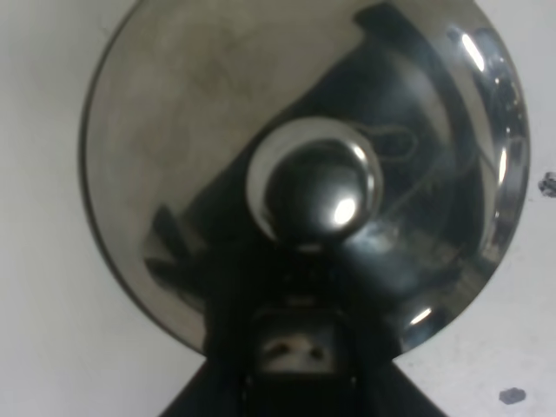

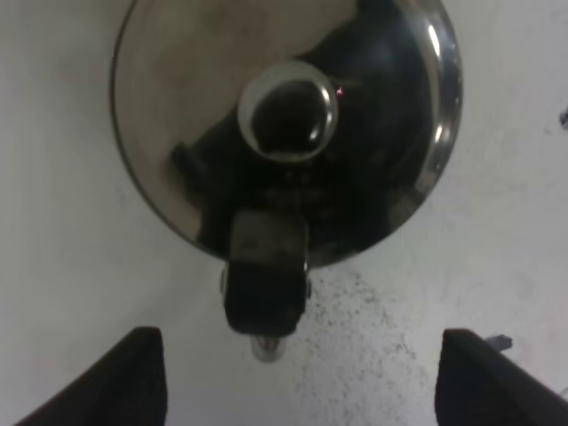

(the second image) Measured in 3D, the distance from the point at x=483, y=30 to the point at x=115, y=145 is 0.144 m.
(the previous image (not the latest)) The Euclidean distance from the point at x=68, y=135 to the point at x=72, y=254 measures 0.054 m.
